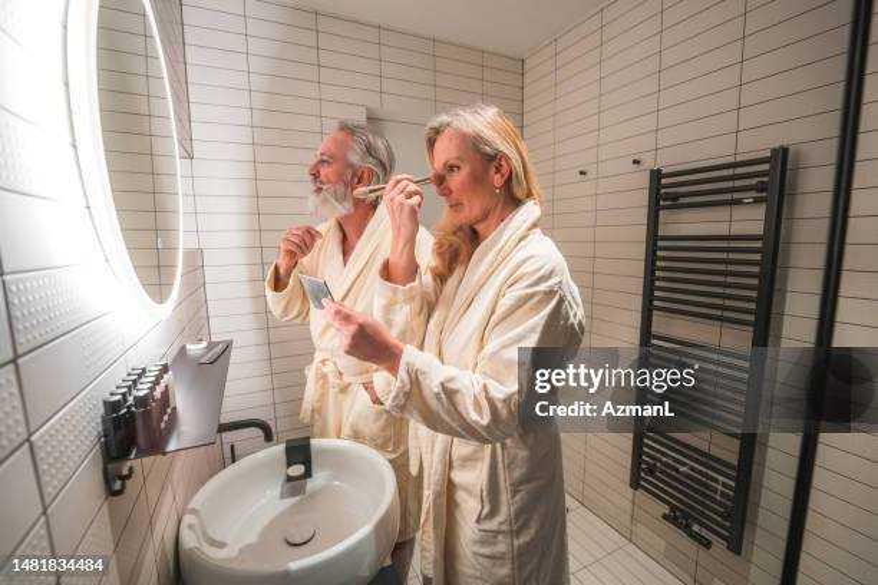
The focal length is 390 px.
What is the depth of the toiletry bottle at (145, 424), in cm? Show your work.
Endpoints: (142, 388), (147, 453)
Real span: about 9.7 cm
Span in the image = sqrt((147 - 142)^2 + (453 - 388)^2) = 65 px
Distance = focal length * real span / span in the image = 390 * 9.7 / 65 = 58.2 cm
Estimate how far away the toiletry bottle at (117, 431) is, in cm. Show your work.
Endpoints: (112, 393), (117, 460)
Real span: about 9.5 cm
Span in the image = sqrt((117 - 112)^2 + (460 - 393)^2) = 67 px
Distance = focal length * real span / span in the image = 390 * 9.5 / 67 = 55.3 cm
